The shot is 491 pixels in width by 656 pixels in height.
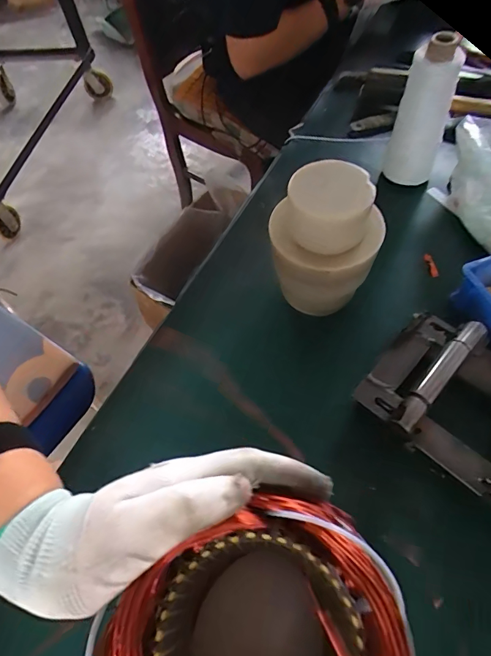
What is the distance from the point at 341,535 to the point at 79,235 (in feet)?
5.361

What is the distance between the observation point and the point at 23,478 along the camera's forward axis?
0.227m

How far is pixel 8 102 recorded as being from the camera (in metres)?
2.051

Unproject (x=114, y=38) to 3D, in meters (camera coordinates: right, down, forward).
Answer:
(-0.678, -1.490, 2.100)

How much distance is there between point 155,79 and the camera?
44.88 inches

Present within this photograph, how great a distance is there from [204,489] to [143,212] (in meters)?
1.530

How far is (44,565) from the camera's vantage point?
0.635ft

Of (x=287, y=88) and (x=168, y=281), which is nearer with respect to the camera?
(x=287, y=88)

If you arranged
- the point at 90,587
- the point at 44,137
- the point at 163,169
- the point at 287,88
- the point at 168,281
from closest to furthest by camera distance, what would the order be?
the point at 90,587 < the point at 287,88 < the point at 168,281 < the point at 163,169 < the point at 44,137

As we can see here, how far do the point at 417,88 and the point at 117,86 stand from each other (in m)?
2.133

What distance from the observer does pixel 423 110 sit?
44.7 centimetres

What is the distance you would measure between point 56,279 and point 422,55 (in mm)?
1362

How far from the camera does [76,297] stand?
1450 millimetres

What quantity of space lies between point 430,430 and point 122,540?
28.6cm

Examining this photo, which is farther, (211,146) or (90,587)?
(211,146)

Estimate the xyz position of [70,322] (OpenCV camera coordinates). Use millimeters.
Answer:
(-604, -20, 1400)

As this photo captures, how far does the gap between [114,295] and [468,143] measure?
1219mm

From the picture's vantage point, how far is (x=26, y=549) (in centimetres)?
20.2

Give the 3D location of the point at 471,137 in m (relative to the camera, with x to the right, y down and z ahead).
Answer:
(0.262, -0.222, 0.473)

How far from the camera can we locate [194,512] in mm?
195

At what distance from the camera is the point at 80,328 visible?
1381mm

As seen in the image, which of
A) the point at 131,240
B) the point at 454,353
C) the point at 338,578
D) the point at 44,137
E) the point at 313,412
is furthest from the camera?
the point at 44,137

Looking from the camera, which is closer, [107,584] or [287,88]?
[107,584]
